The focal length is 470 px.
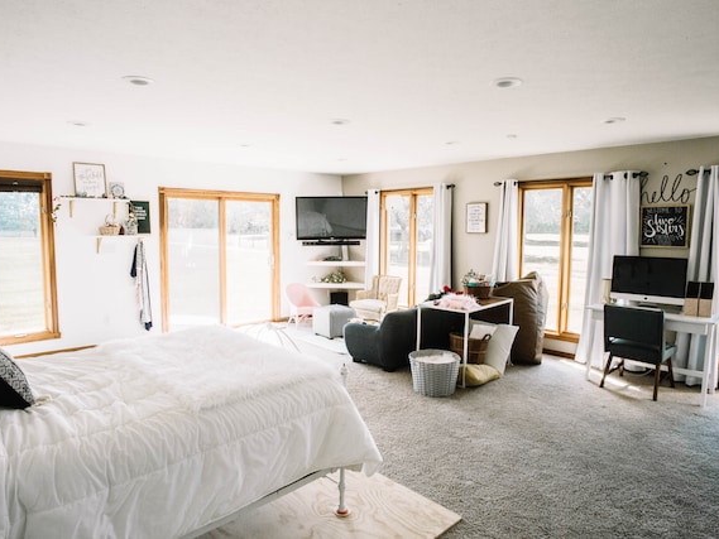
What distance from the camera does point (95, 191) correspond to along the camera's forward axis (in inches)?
218

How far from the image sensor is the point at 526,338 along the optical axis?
541cm

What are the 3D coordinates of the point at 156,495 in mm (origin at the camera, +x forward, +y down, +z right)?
(1777, 862, -776)

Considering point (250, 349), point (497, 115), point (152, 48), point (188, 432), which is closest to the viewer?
point (188, 432)

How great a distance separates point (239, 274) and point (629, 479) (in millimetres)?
5580

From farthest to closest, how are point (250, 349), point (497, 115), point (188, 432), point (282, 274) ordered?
1. point (282, 274)
2. point (497, 115)
3. point (250, 349)
4. point (188, 432)

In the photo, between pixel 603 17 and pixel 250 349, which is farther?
pixel 250 349

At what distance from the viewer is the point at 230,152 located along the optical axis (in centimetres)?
560

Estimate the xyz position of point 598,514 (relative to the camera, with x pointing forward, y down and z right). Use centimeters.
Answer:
(262, 134, 131)

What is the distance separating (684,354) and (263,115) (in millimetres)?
4624

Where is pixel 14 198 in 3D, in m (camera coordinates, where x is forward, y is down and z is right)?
(5.13, -0.78, -3.83)

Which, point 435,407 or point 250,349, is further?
point 435,407

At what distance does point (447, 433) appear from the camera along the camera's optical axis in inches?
141

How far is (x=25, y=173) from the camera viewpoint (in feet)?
16.7

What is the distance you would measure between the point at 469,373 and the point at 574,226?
7.94 ft

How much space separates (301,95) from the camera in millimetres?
3188

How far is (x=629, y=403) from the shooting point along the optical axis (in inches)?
168

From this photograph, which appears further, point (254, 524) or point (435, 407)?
point (435, 407)

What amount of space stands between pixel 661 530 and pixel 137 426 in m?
2.64

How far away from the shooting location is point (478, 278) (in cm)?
558

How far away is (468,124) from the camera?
13.4 ft

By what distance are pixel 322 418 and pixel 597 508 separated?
1.66 m

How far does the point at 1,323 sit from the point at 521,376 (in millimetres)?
5714
